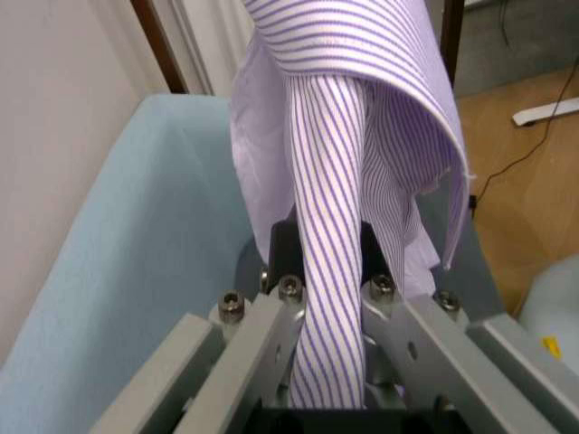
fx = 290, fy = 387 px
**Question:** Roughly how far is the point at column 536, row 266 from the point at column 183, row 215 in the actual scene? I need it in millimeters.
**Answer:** About 1165 millimeters apart.

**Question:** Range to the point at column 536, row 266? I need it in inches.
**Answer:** Close to 39.9 inches.

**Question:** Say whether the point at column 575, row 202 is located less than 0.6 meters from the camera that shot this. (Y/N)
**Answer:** N.

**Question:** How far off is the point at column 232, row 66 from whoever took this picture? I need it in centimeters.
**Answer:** Depth: 113.0 centimeters.

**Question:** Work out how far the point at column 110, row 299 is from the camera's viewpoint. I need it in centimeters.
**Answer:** About 43.1 centimeters.

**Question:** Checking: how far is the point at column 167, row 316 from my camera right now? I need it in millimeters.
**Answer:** About 536 millimeters.

